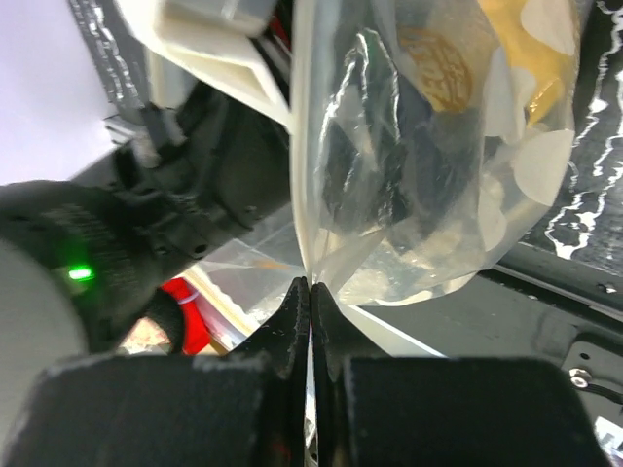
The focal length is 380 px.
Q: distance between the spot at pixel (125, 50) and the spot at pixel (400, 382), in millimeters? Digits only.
635

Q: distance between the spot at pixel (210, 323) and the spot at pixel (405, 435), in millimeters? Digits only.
999

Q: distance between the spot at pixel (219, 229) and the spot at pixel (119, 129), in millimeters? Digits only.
681

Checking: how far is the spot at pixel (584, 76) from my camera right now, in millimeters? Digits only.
199

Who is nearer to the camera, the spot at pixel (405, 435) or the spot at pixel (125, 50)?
spot at pixel (405, 435)

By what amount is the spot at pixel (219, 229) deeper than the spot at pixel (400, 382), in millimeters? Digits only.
116

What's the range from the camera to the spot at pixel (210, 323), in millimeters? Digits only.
969

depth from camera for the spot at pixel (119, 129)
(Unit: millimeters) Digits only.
710

